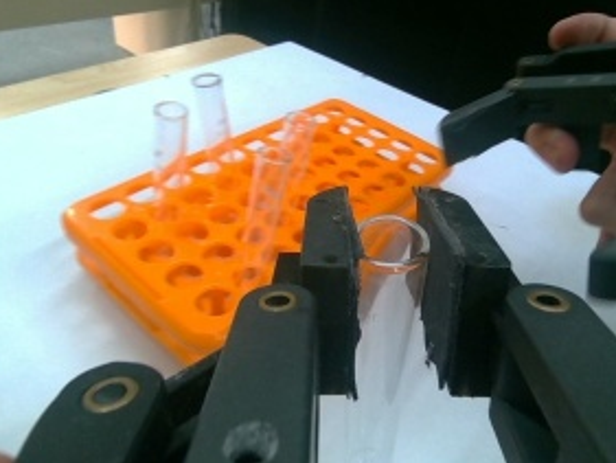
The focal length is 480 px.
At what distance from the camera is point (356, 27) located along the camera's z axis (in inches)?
51.79

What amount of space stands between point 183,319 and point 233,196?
9.3cm

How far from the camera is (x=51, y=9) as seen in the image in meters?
1.52

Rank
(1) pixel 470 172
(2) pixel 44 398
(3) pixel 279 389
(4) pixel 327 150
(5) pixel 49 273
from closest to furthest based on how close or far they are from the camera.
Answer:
(3) pixel 279 389, (2) pixel 44 398, (5) pixel 49 273, (4) pixel 327 150, (1) pixel 470 172

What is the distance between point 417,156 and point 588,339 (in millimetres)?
301

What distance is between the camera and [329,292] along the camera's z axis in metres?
0.08

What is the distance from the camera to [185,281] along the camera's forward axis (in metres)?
0.24

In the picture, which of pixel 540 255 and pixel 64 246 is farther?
pixel 540 255

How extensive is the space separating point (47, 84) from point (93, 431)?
54.5cm

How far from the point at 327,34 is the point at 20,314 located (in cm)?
131.5

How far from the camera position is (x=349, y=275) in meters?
0.07

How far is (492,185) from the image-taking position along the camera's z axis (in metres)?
0.42

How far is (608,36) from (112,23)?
2.64 meters

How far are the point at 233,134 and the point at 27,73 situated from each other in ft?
6.32

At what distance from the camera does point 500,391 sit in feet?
0.24

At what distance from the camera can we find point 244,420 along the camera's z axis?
0.167 feet

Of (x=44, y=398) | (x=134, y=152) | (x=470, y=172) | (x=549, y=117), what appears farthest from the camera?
(x=470, y=172)

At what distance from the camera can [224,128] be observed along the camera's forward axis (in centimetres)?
26.8

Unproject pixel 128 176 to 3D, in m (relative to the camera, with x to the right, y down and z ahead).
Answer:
(-0.137, -0.042, 0.369)

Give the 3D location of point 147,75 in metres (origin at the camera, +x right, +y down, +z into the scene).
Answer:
(-0.182, -0.178, 0.547)

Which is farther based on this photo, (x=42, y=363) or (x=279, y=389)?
(x=42, y=363)

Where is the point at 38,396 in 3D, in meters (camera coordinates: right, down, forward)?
(-0.127, 0.077, 0.231)
